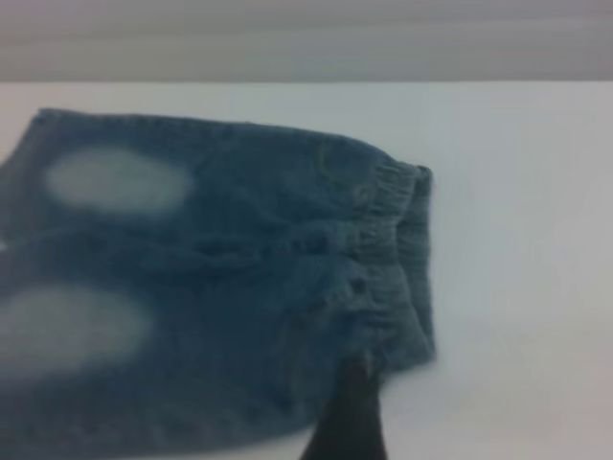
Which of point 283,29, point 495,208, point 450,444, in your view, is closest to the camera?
point 450,444

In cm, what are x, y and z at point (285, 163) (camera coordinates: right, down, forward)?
(-1.6, -7.9, 62.8)

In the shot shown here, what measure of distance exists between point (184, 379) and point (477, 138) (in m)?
0.418

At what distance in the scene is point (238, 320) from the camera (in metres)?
0.522

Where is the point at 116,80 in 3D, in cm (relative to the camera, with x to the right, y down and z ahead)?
(-26.1, -22.0, 83.3)

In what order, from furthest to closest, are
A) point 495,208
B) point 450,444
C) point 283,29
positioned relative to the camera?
point 283,29, point 495,208, point 450,444

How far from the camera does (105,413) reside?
1.606ft

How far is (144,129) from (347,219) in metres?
0.285

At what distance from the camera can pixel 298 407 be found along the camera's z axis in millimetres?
474

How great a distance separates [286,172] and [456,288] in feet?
0.692

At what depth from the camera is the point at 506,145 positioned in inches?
25.86

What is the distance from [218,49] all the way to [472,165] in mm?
408

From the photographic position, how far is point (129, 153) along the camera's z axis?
660 mm

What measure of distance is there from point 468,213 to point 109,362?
1.232 ft

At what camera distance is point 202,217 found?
590mm

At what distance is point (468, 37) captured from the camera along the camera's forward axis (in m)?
0.784

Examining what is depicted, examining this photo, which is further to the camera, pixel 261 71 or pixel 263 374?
pixel 261 71

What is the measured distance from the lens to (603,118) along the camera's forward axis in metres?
0.667

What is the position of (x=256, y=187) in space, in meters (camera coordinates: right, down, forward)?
(-0.047, -0.051, 0.608)

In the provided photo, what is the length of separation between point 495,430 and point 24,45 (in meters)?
0.802

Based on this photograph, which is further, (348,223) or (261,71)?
(261,71)

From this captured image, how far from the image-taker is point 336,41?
81.1 cm

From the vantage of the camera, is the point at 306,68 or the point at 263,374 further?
the point at 306,68
